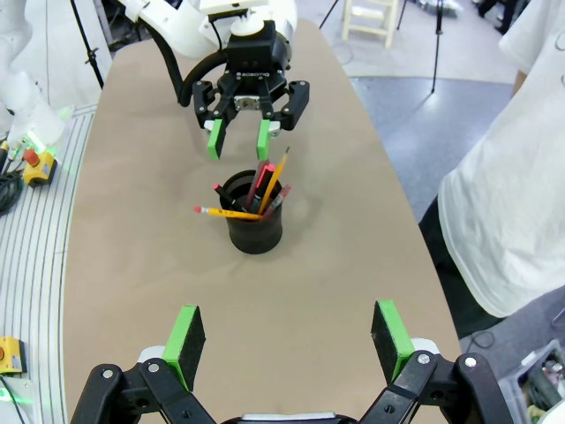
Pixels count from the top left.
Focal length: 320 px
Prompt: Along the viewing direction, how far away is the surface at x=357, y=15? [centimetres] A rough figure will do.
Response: 257 centimetres

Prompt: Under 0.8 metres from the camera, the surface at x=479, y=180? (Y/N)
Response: Y

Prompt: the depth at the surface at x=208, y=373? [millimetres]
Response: 392 millimetres

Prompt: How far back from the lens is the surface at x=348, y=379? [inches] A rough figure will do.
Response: 15 inches

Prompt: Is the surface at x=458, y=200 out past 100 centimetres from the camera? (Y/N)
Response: N

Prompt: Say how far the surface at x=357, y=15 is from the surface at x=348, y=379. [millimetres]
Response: 3139 millimetres

